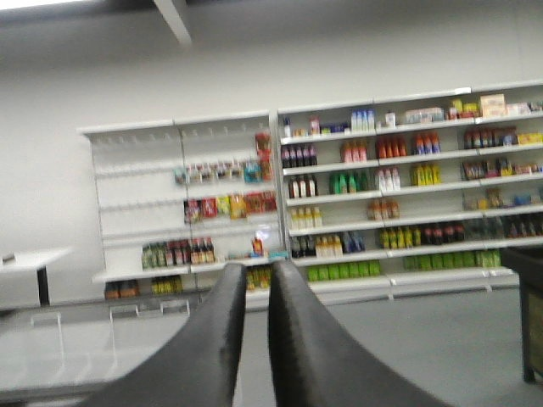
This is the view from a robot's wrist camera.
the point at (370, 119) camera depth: 394 centimetres.
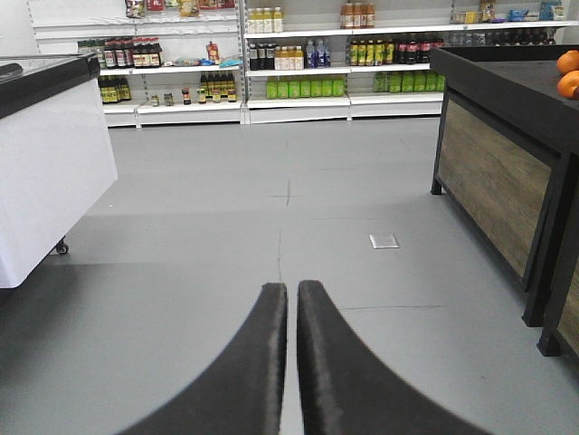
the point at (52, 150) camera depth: 143 centimetres.
